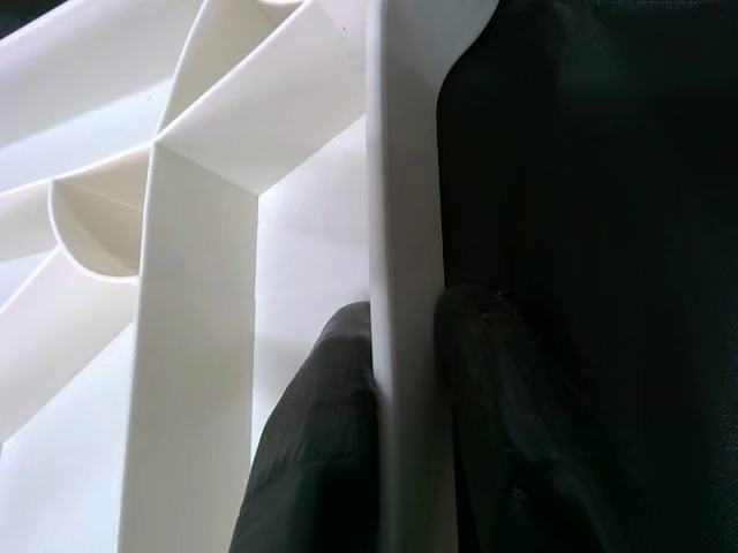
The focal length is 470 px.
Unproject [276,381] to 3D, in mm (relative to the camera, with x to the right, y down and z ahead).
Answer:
(-26, 29, 128)

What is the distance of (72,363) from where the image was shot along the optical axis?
0.17 metres

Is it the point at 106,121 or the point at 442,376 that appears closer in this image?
the point at 442,376

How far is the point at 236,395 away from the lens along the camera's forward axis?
0.12 m

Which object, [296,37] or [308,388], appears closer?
[308,388]

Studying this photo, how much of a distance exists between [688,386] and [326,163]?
103 mm

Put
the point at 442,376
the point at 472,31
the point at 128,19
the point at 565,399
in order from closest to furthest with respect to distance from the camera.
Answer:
the point at 565,399 → the point at 442,376 → the point at 472,31 → the point at 128,19

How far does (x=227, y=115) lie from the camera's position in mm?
120

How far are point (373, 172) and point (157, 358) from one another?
0.07 metres

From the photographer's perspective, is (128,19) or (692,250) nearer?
(692,250)

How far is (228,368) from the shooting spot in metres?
0.12

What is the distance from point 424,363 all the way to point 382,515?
2.4cm

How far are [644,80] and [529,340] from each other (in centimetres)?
6.8

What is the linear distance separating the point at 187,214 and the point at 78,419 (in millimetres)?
95

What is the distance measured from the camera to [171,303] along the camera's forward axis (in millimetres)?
115

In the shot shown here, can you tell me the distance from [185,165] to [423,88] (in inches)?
2.73

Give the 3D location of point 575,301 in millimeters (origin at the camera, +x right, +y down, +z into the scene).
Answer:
(41, 5, 94)

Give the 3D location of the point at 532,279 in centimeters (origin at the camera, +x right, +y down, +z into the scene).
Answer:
(3.4, 0.1, 9.9)

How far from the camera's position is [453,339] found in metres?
0.07

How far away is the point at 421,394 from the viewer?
7.4cm

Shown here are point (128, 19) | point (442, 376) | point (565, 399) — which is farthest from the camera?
point (128, 19)

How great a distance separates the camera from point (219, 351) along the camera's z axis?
123mm

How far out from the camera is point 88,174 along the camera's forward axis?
136 mm
